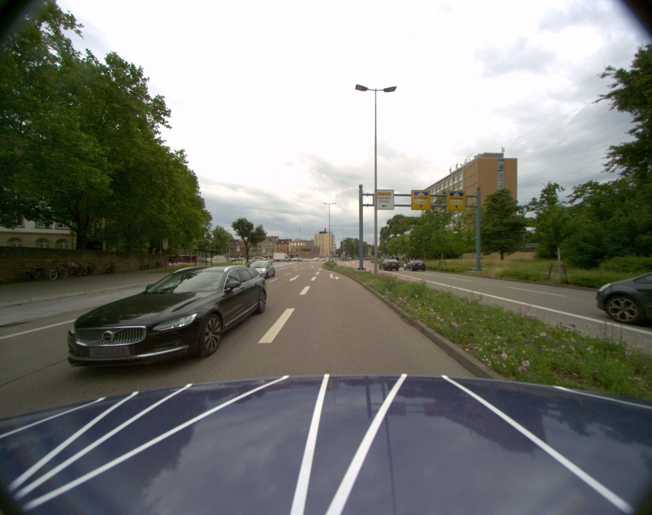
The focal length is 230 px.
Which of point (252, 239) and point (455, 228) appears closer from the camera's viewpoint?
point (455, 228)

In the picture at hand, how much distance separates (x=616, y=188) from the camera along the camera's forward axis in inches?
936

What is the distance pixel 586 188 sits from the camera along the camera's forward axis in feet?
79.9

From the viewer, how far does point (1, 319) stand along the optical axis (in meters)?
7.28

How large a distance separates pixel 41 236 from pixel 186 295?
5587 cm

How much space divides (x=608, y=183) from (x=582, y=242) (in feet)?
38.4

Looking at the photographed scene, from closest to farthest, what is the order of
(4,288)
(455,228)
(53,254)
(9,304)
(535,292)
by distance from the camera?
(9,304) → (535,292) → (4,288) → (53,254) → (455,228)

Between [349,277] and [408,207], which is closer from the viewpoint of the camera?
[349,277]

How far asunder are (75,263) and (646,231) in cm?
4759

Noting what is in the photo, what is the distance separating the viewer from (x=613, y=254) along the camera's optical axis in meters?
17.9

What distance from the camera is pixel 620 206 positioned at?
903 inches

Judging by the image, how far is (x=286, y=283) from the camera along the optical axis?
1588 cm

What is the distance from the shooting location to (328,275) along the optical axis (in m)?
20.2

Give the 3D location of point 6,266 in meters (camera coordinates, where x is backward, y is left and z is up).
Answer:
(-13.34, 18.70, -0.39)

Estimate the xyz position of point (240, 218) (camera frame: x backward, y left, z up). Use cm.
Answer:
(-5464, 2076, 992)

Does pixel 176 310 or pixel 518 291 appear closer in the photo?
pixel 176 310

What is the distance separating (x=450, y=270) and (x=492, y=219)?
1609 centimetres

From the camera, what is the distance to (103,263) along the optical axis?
21653mm

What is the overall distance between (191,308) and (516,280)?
1938cm

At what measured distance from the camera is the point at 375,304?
26.5 ft

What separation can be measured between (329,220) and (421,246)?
23.0 metres

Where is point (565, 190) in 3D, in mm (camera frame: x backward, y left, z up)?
(-30746, -31948, 9306)

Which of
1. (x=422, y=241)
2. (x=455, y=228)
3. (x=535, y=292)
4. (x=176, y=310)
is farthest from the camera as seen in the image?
(x=422, y=241)
